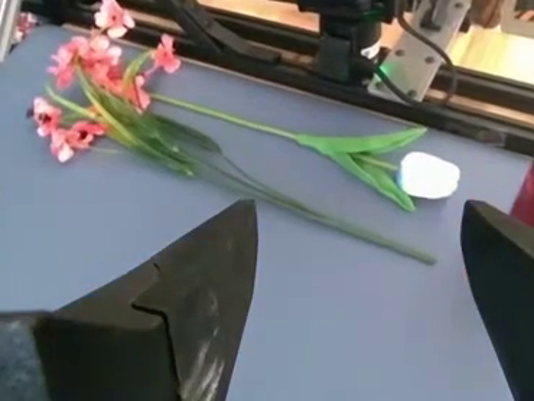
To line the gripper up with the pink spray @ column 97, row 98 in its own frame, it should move 0.207 m to the left and 0.049 m down.
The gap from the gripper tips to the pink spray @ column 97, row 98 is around 0.367 m.
